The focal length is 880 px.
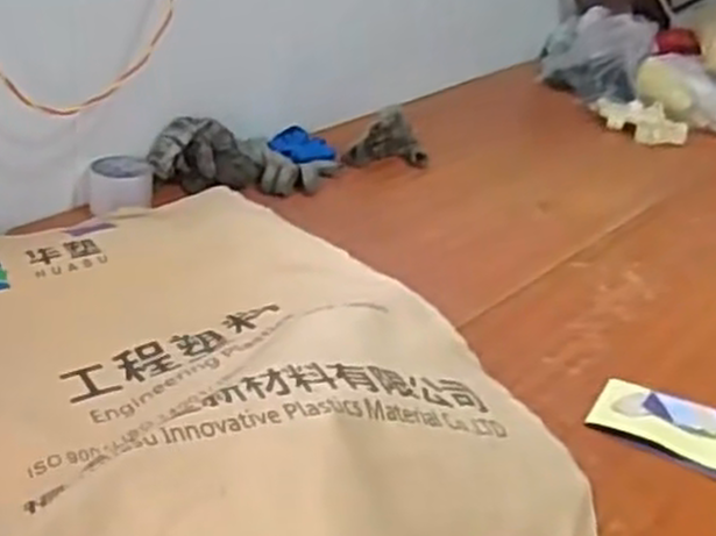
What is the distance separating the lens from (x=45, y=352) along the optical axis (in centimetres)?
74.8

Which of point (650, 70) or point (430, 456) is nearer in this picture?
point (430, 456)

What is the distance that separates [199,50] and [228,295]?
20.34 inches

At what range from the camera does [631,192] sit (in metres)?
1.450

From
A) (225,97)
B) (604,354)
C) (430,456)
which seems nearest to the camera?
(430,456)

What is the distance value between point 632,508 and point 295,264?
1.188 feet

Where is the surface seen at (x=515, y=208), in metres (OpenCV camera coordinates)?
(0.197, -0.078, 1.298)

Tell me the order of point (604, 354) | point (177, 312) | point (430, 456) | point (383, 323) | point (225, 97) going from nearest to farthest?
point (430, 456), point (383, 323), point (177, 312), point (604, 354), point (225, 97)

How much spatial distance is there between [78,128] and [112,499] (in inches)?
29.74

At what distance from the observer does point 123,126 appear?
1189 mm

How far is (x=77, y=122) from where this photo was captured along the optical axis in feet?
3.636

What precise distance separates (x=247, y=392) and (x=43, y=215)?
1.980 ft

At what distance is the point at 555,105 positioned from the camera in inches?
72.19

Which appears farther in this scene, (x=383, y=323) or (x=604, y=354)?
(x=604, y=354)

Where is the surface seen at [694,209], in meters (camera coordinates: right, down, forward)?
(0.449, -0.078, 1.409)

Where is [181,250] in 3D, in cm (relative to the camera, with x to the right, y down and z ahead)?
(-18.5, -1.9, 89.7)

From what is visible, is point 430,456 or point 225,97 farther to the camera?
point 225,97

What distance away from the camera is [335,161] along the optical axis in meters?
1.370

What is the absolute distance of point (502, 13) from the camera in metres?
1.873

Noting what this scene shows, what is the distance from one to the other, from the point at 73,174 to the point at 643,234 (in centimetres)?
74.5

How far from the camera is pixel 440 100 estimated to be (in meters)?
1.820

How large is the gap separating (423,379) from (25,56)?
0.603m

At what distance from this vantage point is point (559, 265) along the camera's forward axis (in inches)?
46.33
